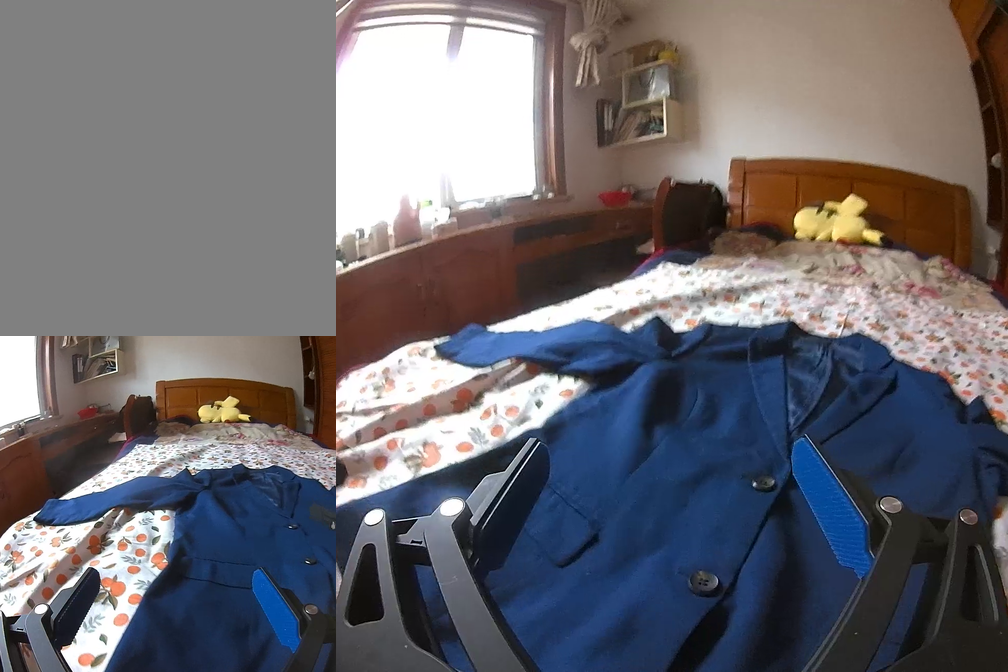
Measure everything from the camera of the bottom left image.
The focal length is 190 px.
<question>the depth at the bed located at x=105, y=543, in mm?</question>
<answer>359 mm</answer>
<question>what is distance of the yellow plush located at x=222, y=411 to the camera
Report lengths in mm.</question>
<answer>1542 mm</answer>
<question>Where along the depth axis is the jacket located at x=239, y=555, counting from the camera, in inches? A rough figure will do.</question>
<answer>11 in</answer>
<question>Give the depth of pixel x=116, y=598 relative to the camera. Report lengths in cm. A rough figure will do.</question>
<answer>24 cm</answer>
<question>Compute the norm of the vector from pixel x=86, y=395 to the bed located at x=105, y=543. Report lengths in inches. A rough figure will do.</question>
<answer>89 in</answer>
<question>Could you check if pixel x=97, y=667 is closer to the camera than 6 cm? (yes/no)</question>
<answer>no</answer>
